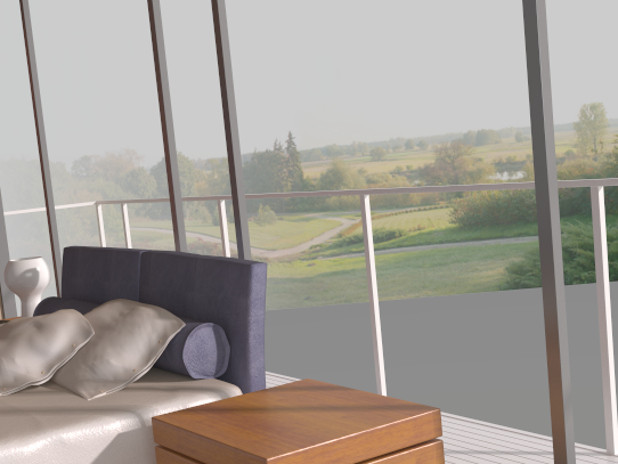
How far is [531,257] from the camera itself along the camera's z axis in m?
23.3

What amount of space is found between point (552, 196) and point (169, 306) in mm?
1585

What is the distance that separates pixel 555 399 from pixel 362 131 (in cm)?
2070

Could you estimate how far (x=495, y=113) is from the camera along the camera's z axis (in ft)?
75.8

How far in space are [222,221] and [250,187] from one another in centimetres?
1790

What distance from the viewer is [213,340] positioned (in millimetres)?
3359

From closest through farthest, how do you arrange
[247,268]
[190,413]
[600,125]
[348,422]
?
[348,422] < [190,413] < [247,268] < [600,125]

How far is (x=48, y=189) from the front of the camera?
6.02 meters

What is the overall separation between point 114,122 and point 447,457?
822 inches

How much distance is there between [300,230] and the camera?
932 inches

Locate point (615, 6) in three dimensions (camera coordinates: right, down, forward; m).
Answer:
(6.72, -4.95, 22.70)

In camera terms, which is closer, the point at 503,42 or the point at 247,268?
the point at 247,268

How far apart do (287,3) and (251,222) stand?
5.06 metres

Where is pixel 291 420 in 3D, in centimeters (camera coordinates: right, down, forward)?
(-5, 51, 273)

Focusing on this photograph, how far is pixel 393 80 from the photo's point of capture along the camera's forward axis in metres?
23.2

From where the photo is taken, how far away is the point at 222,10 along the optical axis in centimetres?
417

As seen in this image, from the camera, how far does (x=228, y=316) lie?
3418 millimetres

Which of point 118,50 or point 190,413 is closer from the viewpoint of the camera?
point 190,413

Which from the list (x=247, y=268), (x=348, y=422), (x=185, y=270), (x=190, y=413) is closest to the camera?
(x=348, y=422)

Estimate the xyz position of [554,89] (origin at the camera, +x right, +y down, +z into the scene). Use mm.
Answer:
(5483, -3172, 22954)

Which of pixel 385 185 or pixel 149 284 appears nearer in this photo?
pixel 149 284

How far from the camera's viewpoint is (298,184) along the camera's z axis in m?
23.6

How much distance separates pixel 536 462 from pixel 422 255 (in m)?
19.9
